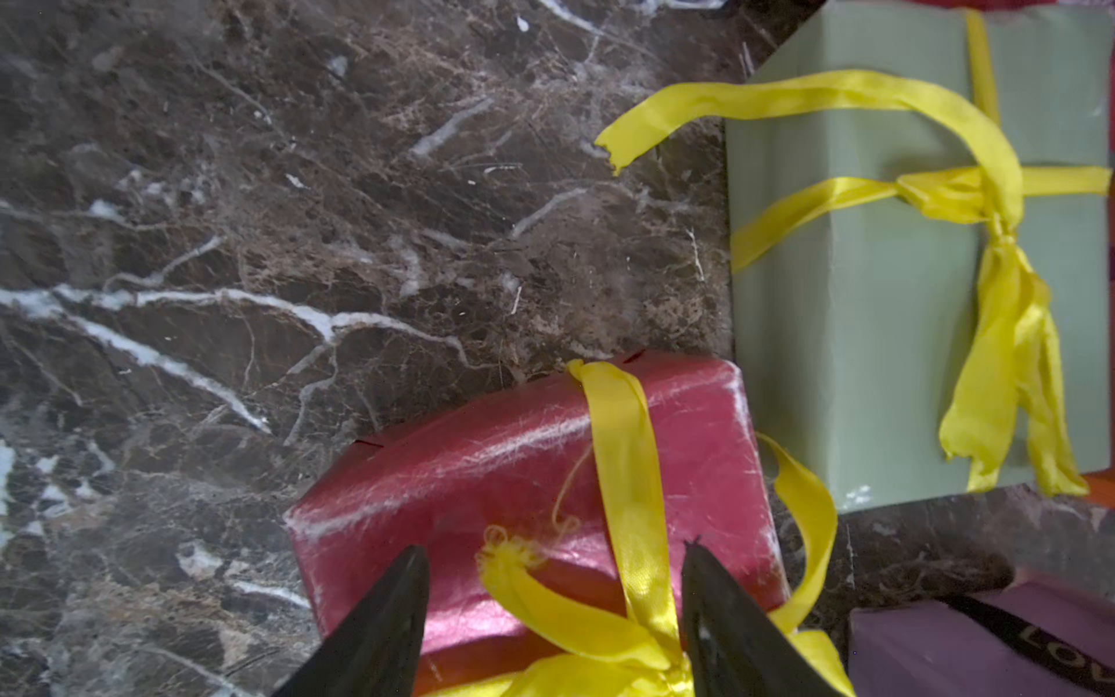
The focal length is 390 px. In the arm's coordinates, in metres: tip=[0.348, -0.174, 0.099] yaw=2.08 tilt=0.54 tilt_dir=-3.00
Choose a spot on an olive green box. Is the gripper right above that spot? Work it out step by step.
Olive green box: at (876, 331)
Going straight down, the gripper lands at: (545, 550)
Offset right in the image ≈ 0.124 m
Offset up in the image ≈ 0.056 m
Image right, in the arm's axes = (cos(yaw), sin(yaw)) = (cos(2.08), sin(2.08)) = (-0.487, 0.873)
Image up, in the arm's axes = (-sin(yaw), cos(yaw)) = (-0.873, -0.487)
Move = offset right × image right + offset up × image up = 0.124 × (-0.487, 0.873) + 0.056 × (-0.873, -0.487) = (-0.109, 0.081) m
Goal = tip + move = (0.348, -0.174) + (-0.109, 0.081) = (0.239, -0.093) m
Length of the move = √((-0.109)² + 0.081²) = 0.136 m
Lined up (within 0.02 m)? 0.136 ≥ 0.02, so no
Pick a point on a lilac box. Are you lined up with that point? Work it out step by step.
Lilac box: at (942, 658)
Going straight down, the gripper lands at: (545, 550)
Offset right in the image ≈ 0.194 m
Offset up in the image ≈ -0.083 m
Image right, in the arm's axes = (cos(yaw), sin(yaw)) = (cos(2.08), sin(2.08)) = (-0.487, 0.873)
Image up, in the arm's axes = (-sin(yaw), cos(yaw)) = (-0.873, -0.487)
Move = offset right × image right + offset up × image up = 0.194 × (-0.487, 0.873) + (-0.083) × (-0.873, -0.487) = (-0.022, 0.210) m
Goal = tip + move = (0.348, -0.174) + (-0.022, 0.210) = (0.326, 0.036) m
Length of the move = √((-0.022)² + 0.210²) = 0.211 m
Lined up (within 0.02 m)? 0.211 ≥ 0.02, so no
